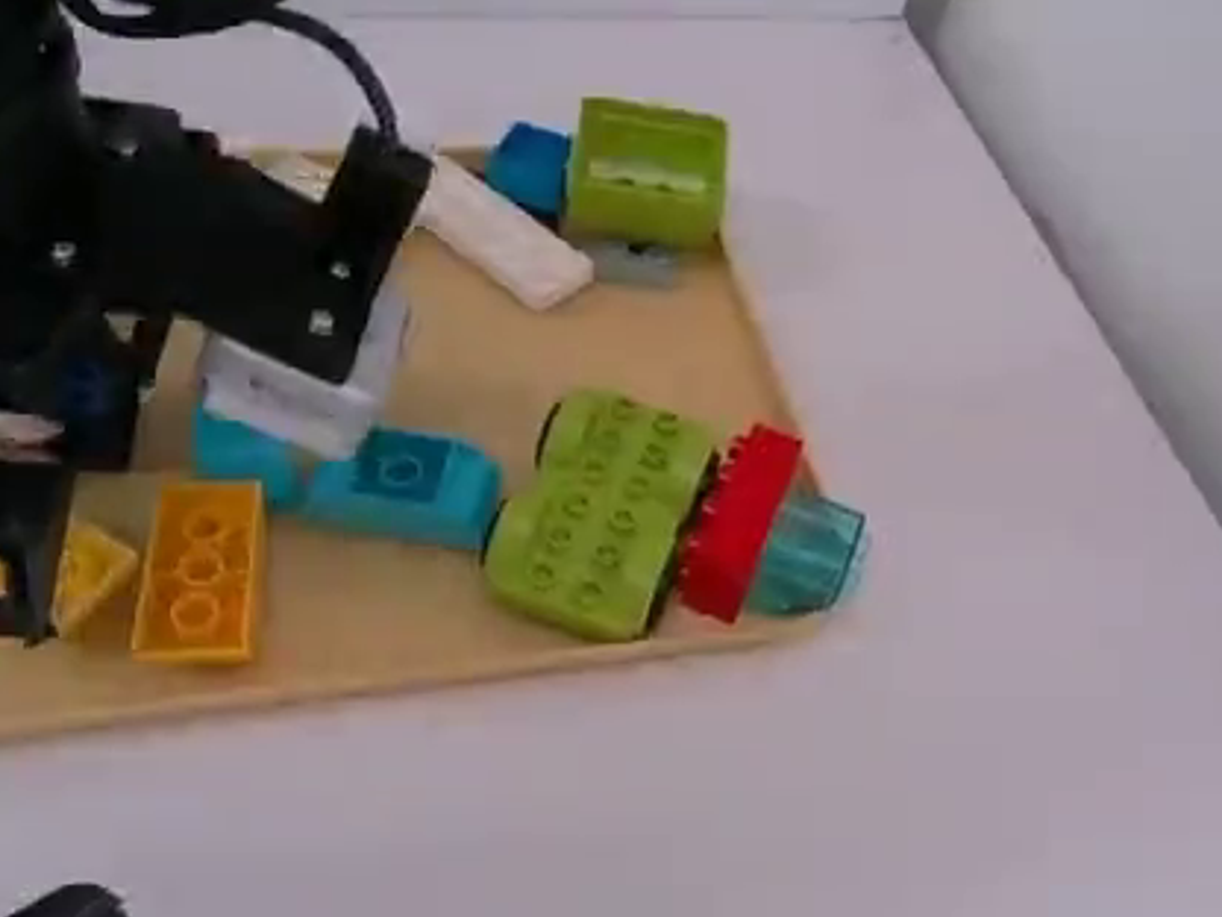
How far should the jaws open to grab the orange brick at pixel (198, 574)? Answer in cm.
About 3.6 centimetres
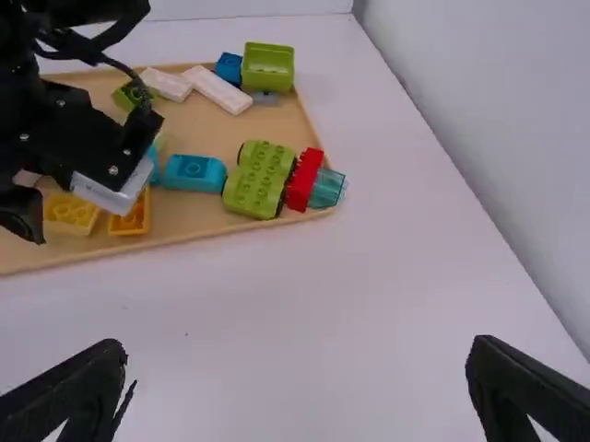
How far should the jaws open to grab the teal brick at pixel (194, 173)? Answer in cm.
About 3.8 centimetres
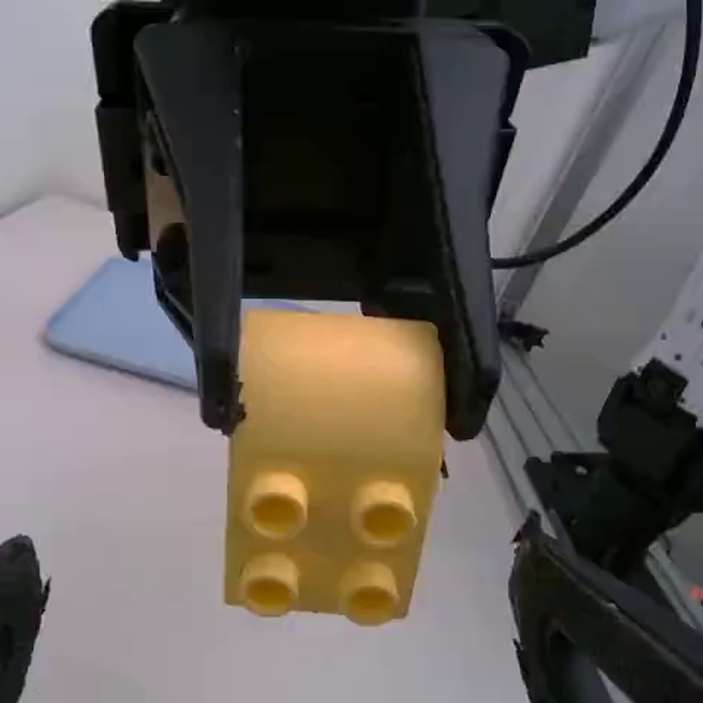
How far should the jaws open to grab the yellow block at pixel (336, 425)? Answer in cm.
About 3.1 centimetres
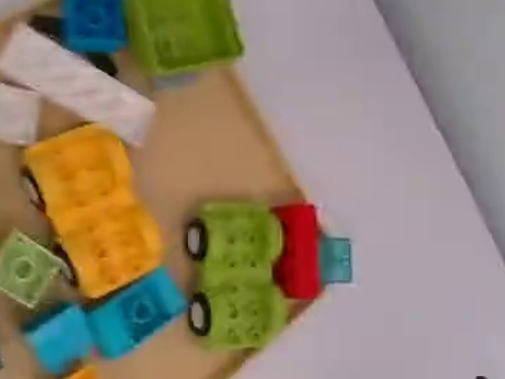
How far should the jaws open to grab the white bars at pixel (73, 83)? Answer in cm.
About 3.3 centimetres
